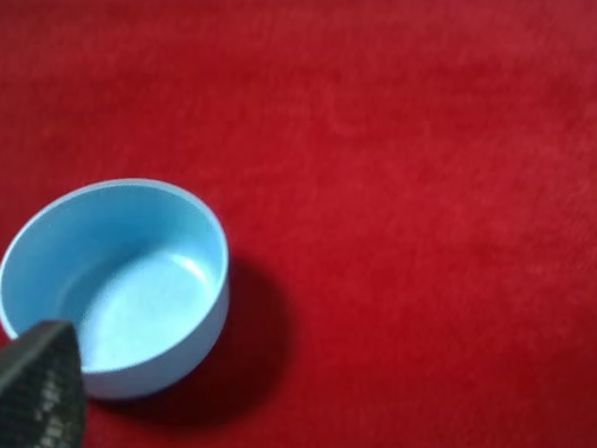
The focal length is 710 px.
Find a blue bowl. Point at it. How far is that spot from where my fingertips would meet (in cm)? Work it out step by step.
Where the fingertips would meet: pixel (361, 365), depth ~ 12.0 cm
Blue bowl: pixel (124, 257), depth ~ 43.0 cm
Forward = object depth - fingertip depth = 43.0 - 12.0 = 31.0 cm
Right of the fingertips ~ -13.0 cm
Down from the fingertips ~ 1.5 cm
Distance = sqrt(forward**2 + right**2 + down**2) = sqrt(31.0**2 + (-13.0)**2 + 1.5**2) = 33.6 cm
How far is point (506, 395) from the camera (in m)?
0.39
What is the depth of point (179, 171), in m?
0.48
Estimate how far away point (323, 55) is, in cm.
56.2
